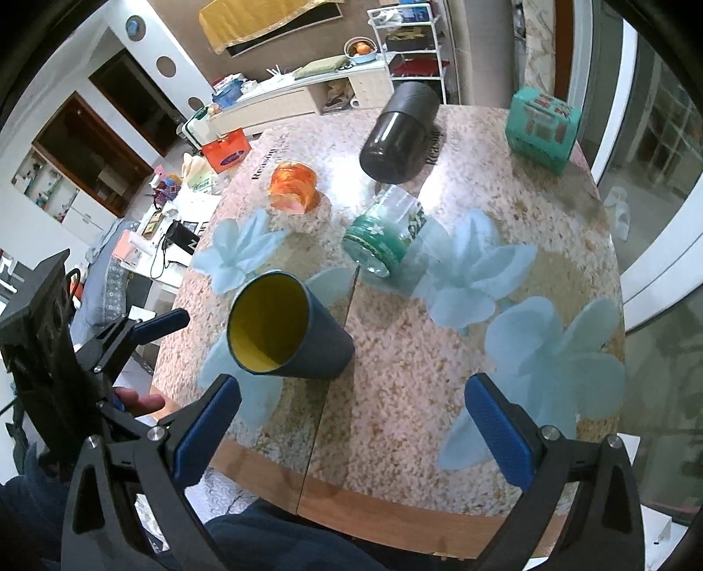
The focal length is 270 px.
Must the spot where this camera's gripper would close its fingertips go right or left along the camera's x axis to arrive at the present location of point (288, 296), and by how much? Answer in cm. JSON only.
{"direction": "left", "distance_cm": 5.5}

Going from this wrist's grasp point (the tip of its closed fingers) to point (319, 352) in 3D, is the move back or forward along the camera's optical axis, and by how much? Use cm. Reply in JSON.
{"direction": "forward", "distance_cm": 6.6}

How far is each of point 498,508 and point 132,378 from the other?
154.3cm

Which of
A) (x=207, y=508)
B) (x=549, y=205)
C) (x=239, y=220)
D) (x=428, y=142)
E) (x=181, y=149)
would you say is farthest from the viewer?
(x=181, y=149)

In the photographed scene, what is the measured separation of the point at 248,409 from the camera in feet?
0.940

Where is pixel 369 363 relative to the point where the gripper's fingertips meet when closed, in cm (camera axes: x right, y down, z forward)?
(1.5, 2.9, 13.7)

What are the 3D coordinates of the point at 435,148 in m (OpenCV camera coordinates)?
(0.122, -0.224, 0.346)

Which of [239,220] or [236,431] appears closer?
[236,431]

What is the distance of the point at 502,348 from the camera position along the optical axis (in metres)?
0.230

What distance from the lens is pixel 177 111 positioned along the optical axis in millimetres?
2137

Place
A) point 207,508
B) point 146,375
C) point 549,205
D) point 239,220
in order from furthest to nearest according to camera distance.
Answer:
point 146,375 → point 207,508 → point 239,220 → point 549,205

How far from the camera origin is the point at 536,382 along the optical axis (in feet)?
0.678

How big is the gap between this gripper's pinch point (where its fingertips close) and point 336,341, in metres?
0.097

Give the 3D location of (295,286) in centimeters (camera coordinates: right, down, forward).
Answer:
(-4.4, -0.9, 19.8)

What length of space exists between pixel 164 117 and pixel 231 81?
2.631 m

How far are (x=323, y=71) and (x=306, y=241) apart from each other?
1685 mm

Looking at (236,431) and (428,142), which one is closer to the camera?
(236,431)

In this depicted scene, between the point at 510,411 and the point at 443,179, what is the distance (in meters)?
0.321

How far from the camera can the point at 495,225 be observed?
0.907ft

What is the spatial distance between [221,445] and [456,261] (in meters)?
0.363

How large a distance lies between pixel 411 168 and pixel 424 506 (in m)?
0.410

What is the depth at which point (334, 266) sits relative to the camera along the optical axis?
320 mm

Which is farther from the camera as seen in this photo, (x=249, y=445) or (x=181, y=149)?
(x=181, y=149)

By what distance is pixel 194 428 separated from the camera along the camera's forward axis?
2.74 inches

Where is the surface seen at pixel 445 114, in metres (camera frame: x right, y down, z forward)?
(0.160, -0.320, 0.371)

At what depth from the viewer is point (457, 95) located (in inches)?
47.46

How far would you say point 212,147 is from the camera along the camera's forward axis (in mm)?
756
